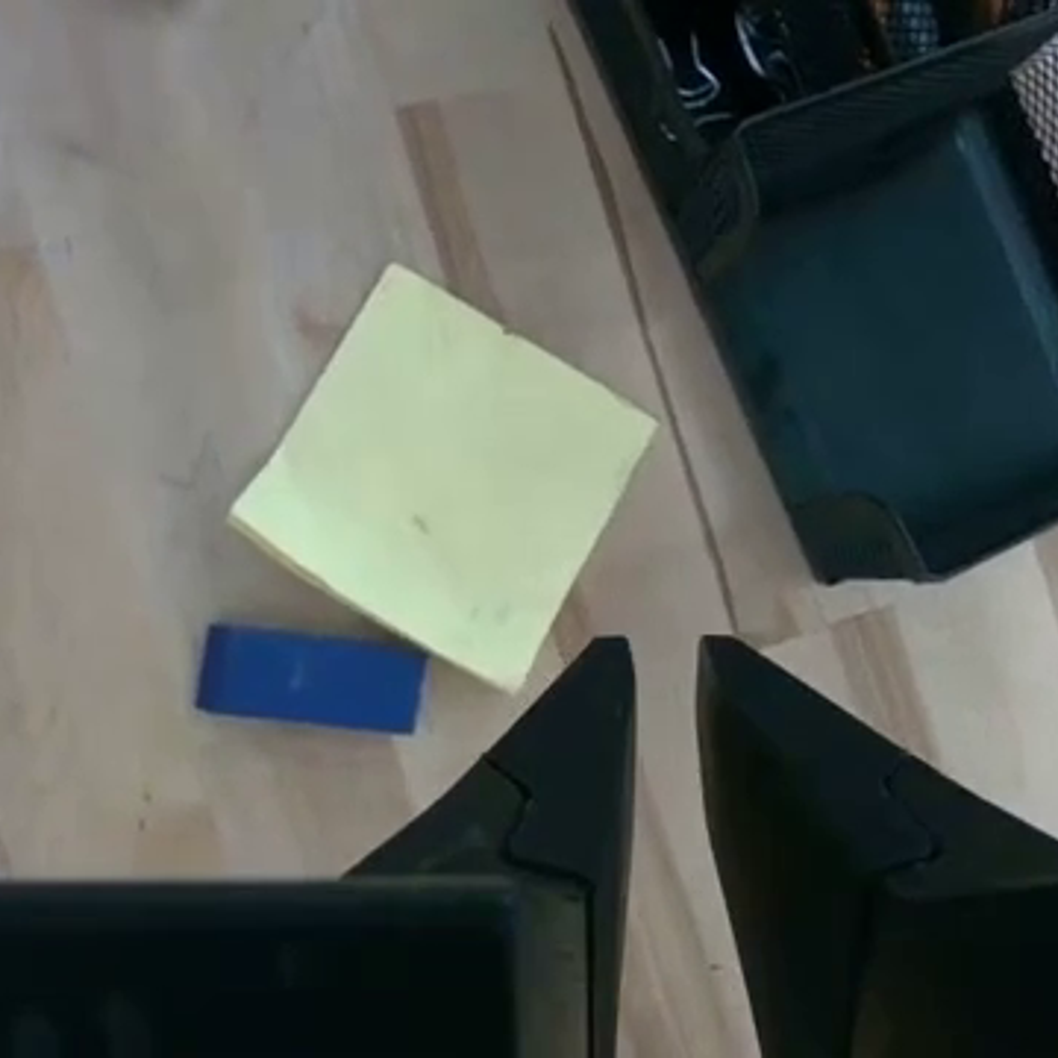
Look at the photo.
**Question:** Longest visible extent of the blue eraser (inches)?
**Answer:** about 1.9 inches

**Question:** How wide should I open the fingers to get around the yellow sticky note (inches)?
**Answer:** about 3.0 inches

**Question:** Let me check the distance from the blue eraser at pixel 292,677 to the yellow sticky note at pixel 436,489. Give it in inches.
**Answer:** about 2.1 inches

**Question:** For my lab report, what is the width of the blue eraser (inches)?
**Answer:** about 0.8 inches

